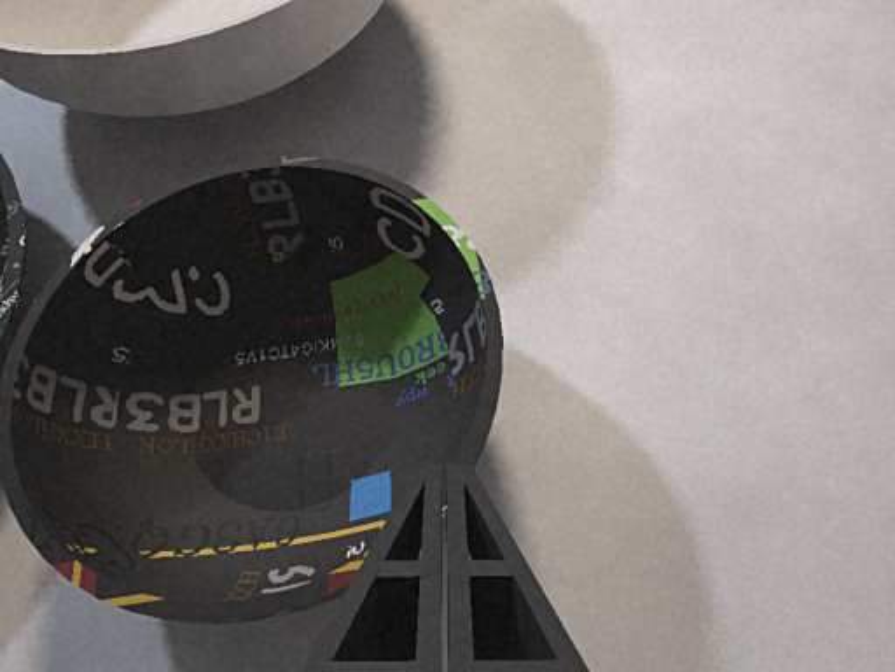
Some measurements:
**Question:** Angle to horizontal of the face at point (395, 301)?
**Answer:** 36°.

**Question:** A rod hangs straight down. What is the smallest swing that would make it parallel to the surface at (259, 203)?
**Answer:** 15°.

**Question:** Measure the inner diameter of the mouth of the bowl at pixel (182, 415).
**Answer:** 11.8cm.

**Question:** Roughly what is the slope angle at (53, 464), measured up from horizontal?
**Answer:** 74°.

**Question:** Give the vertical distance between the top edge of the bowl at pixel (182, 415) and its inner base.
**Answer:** 3.8cm.

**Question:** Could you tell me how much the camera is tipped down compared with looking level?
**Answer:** 62°.

